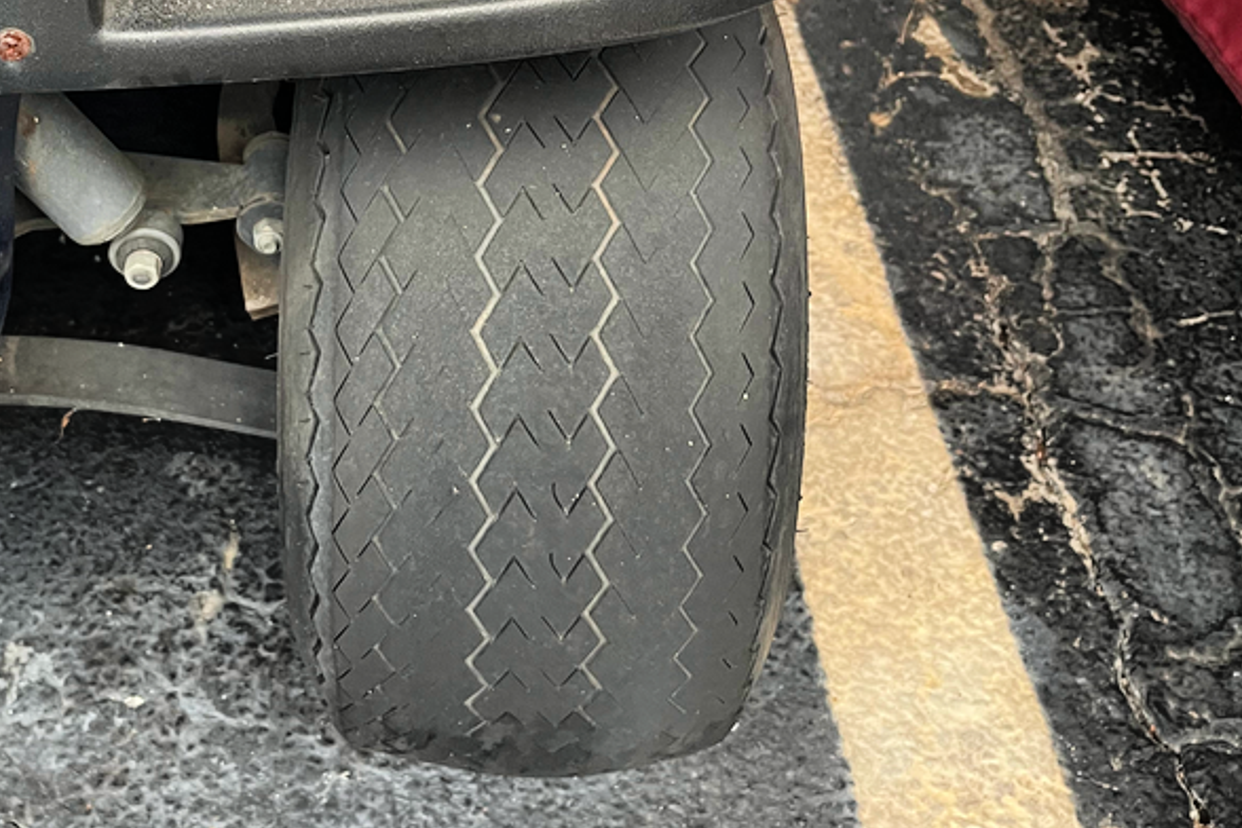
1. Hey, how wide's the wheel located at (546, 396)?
22.3 centimetres
